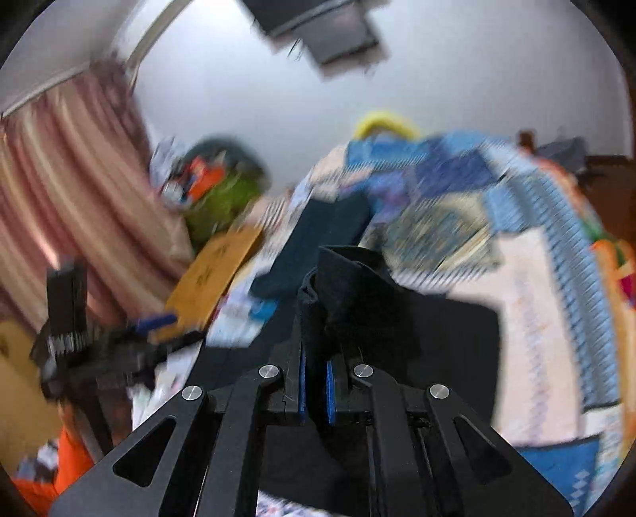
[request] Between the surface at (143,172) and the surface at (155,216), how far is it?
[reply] Roughly 0.38 m.
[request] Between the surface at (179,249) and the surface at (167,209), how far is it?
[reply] Roughly 0.32 m.
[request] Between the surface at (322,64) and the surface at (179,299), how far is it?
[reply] Roughly 1.34 m.
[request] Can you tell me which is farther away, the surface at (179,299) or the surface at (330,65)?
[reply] I'd go with the surface at (330,65).
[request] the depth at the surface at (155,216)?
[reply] 1.52 m from the camera.
